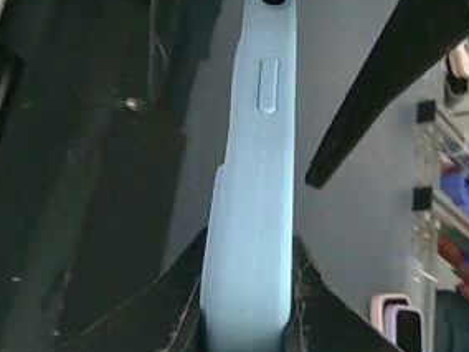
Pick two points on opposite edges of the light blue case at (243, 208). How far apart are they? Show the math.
True size ~ 1.3 cm
Endpoints: (212, 208), (293, 210)
Apparent size = sqrt((293 - 212)**2 + (210 - 208)**2) = 81 px
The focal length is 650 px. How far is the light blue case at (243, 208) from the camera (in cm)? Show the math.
Depth = focal length * true size / apparent size = 650 * 1.3 / 81 = 10.4 cm
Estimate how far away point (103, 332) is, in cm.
8.6
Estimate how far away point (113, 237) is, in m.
0.403
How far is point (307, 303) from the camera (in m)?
0.099
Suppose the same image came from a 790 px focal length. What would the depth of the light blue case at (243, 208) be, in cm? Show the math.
Depth = focal length * true size / apparent size = 790 * 1.3 / 81 = 12.7 cm
